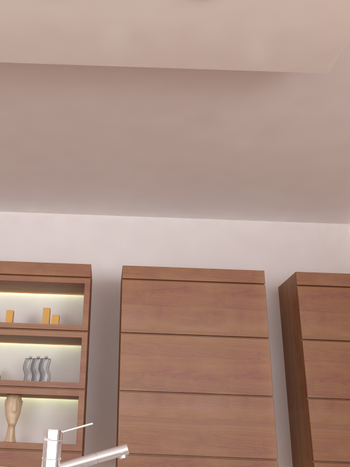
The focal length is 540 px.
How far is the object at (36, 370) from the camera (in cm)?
333.9
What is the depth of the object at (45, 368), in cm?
332.5
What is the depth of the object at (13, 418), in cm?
324.2
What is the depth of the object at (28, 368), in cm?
335.3
